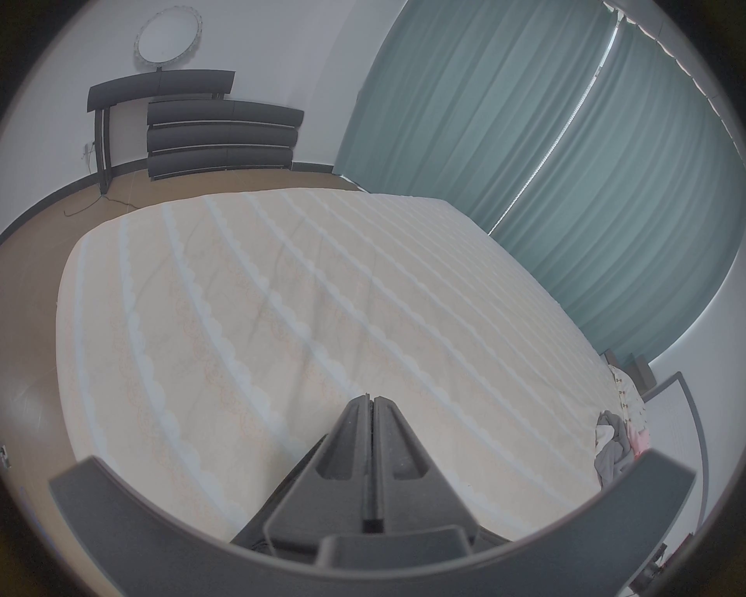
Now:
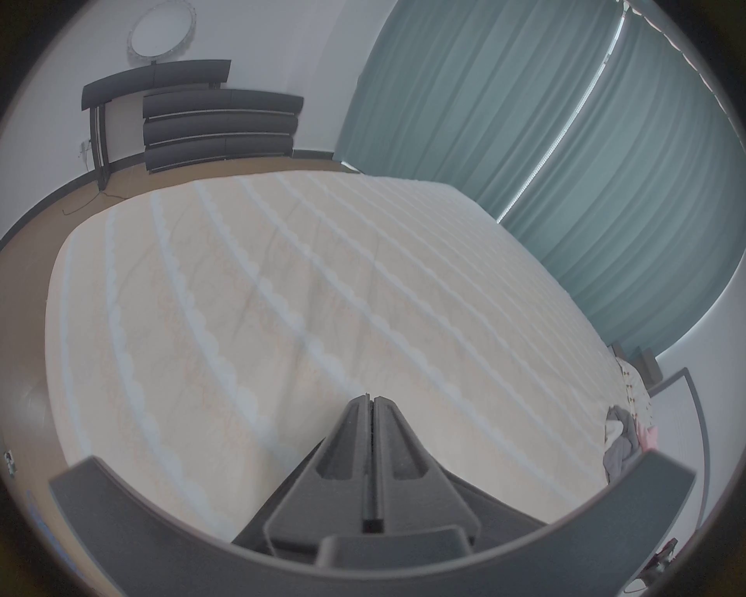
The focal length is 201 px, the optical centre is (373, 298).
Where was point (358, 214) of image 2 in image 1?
[356, 232]
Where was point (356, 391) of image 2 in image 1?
[356, 393]
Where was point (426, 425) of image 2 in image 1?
[418, 423]
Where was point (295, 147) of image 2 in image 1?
[294, 160]
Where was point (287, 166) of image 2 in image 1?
[289, 181]
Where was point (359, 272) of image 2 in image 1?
[358, 287]
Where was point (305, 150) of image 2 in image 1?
[305, 163]
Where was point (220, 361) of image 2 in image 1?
[236, 364]
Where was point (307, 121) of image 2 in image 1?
[306, 134]
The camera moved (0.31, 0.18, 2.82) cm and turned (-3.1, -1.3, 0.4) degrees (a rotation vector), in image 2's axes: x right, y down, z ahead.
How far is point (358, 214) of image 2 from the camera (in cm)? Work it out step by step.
Same point in image 1: (356, 232)
Lens distortion: small
With the camera's turn undone = (356, 232) rotated by (3.1, 1.3, -0.4) degrees = (360, 220)
Shift in y = 220 - 214 = 6 px, too small to triangulate
Depth ~ 36.5 cm
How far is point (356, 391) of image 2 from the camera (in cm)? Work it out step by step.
Same point in image 1: (356, 393)
Lens distortion: small
With the camera's turn undone = (356, 393) rotated by (3.1, 1.3, -0.4) degrees = (362, 380)
Shift in y = 380 - 391 = -11 px
Pixels from centre = 380 - 298 = 82 px
Depth = (focal length * move down - pixels from centre * move ahead) / shift = (201 * 0.18 - 82 * 2.82) / (-11) = (36.18 - 231.24) / (-11) = -195.06 / (-11) = 17.7 cm
